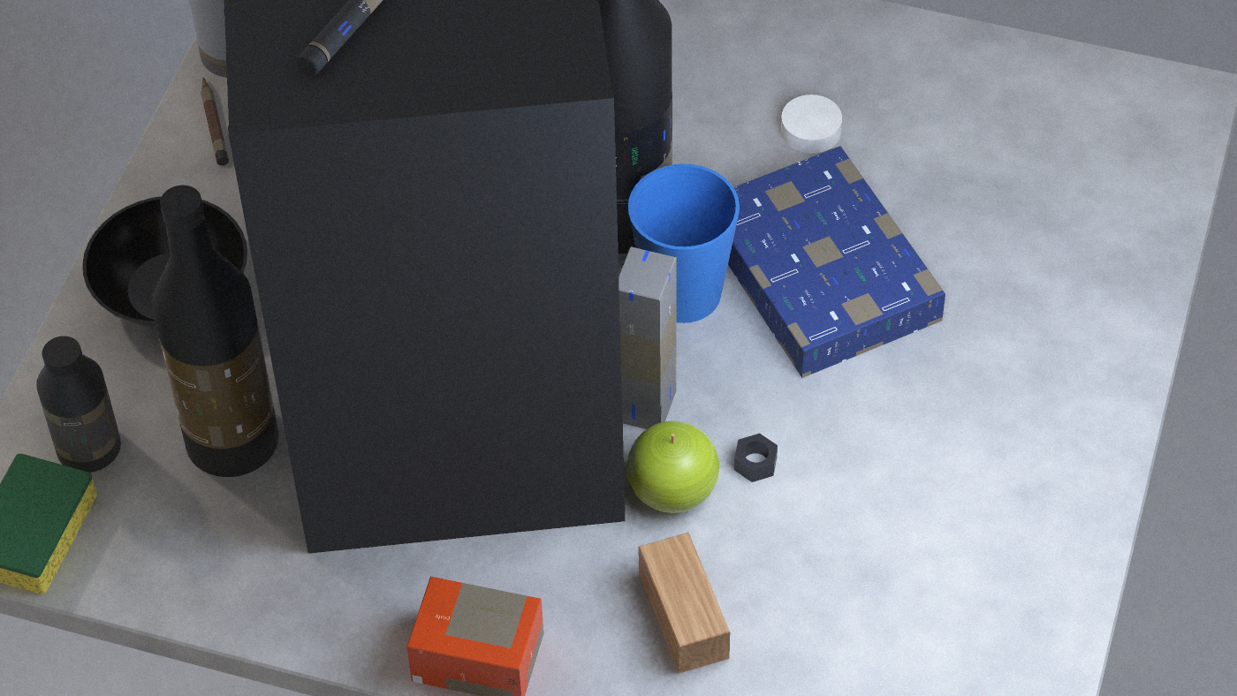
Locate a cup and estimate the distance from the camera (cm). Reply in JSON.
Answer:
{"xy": [687, 221], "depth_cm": 238.9}

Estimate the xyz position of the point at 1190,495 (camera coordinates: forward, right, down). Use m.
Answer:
(3.237, 0.646, 0.167)

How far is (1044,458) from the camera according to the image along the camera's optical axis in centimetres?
230.4

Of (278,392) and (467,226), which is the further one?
(278,392)

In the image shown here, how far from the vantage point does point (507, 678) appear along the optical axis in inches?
84.60

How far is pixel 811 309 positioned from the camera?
7.712 feet

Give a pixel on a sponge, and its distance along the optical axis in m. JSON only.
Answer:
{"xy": [40, 519], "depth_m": 2.247}

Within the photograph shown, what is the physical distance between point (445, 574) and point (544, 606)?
0.084 meters

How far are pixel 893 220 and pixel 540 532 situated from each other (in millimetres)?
433

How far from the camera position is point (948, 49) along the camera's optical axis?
2.573m

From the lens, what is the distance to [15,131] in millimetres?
3596

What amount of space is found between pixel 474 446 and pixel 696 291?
0.912ft

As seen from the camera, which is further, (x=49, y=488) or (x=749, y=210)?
(x=749, y=210)

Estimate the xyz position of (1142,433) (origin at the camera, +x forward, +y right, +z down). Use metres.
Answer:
(2.317, 0.424, 0.069)

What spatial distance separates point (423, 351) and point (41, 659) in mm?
1220

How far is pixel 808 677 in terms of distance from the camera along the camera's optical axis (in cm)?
218.6

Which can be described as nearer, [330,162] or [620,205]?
[330,162]

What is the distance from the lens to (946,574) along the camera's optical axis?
2.239 meters

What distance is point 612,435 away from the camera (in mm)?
2178
